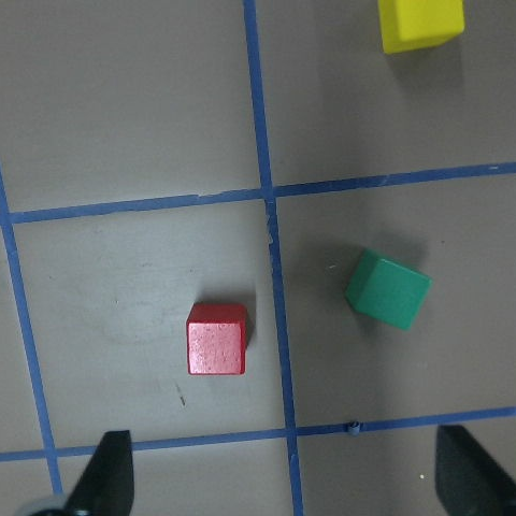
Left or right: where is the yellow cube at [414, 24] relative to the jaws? Right
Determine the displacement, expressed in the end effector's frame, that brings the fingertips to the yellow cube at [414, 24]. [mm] 115 mm right, 208 mm up, 237 mm forward
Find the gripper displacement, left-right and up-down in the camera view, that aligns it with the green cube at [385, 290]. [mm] 104 mm right, 4 mm up
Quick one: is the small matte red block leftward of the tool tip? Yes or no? Yes
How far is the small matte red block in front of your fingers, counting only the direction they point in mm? 256 mm
